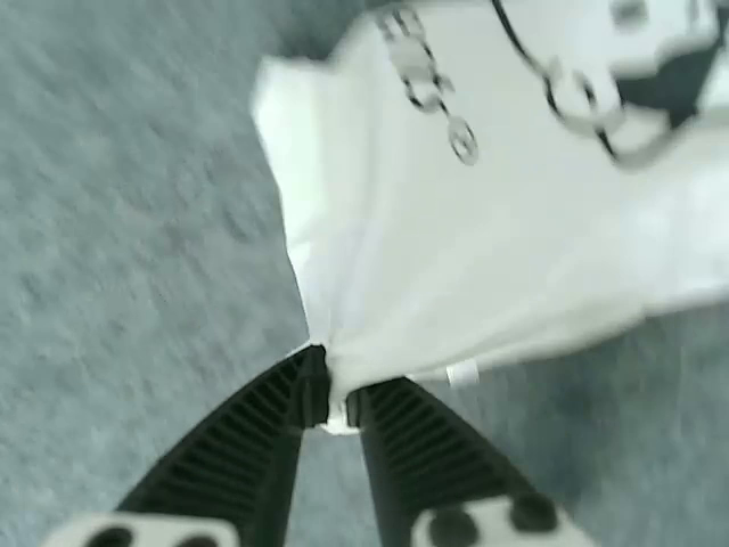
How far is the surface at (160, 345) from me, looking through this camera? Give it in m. The surface at (160, 345) sits about 0.24 m away.
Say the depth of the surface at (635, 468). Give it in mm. Roughly 251 mm.
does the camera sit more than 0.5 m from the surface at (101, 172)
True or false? False.
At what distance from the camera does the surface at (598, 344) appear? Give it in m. The camera is 0.23 m from the surface at (598, 344).
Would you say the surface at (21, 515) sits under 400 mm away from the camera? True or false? True.
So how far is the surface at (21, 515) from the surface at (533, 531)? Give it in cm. Looks like 30 cm.
